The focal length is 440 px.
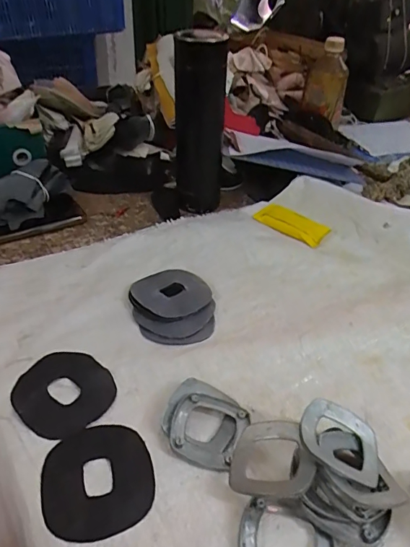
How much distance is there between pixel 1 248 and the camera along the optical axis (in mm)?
532

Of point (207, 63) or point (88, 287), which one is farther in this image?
point (207, 63)

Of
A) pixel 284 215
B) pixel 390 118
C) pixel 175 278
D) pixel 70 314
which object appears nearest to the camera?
pixel 70 314

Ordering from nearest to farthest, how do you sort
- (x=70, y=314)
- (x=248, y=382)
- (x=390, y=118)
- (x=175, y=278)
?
(x=248, y=382)
(x=70, y=314)
(x=175, y=278)
(x=390, y=118)

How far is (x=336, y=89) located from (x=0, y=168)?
58.0 centimetres

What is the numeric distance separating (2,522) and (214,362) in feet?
0.672

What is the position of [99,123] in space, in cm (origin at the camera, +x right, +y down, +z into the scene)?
(-18.7, -26.5, 77.5)

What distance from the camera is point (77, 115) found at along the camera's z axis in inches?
33.36

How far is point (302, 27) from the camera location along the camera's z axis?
987 millimetres

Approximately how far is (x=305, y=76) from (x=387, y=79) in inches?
9.56

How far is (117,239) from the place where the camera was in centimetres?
56.2

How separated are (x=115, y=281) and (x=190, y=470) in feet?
0.769

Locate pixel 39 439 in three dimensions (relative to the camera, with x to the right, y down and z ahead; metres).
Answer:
(-0.128, 0.128, 0.337)

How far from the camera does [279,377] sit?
40.1 centimetres

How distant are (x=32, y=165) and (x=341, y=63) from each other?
538 mm

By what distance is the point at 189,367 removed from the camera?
405 millimetres

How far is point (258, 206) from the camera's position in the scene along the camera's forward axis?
2.110 feet

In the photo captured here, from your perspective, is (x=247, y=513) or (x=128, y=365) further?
(x=128, y=365)

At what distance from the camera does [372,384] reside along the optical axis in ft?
1.312

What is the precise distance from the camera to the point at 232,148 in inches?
26.35

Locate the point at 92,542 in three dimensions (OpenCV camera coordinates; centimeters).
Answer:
(-7.3, 17.4, 28.3)

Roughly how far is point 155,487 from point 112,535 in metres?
0.042
